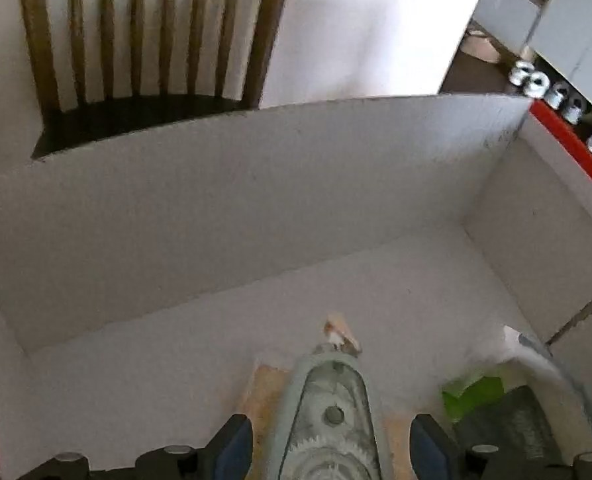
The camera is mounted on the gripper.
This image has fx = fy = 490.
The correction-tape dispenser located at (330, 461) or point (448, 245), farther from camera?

Point (448, 245).

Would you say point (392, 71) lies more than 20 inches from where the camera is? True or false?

True.

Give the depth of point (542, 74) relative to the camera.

84.5 inches.

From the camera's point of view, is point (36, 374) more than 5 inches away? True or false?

True.

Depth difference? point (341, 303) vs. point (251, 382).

1.7 inches.

